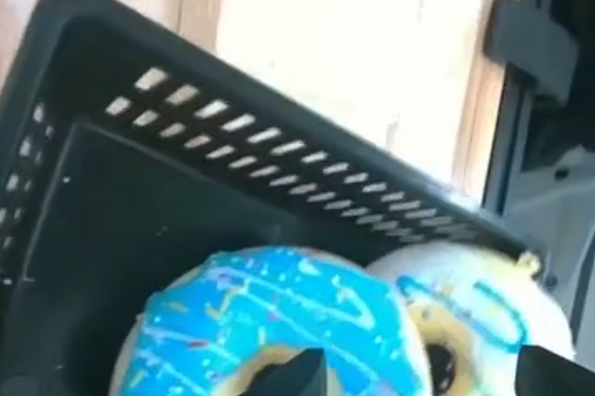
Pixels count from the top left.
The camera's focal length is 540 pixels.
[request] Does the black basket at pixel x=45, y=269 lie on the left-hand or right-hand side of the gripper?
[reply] left
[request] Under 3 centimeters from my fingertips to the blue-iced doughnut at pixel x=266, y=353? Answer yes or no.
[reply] no
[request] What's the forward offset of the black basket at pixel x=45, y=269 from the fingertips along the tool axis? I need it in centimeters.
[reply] 3.7 centimeters
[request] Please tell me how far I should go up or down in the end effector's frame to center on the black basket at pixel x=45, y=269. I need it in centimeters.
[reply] 0.8 centimeters up
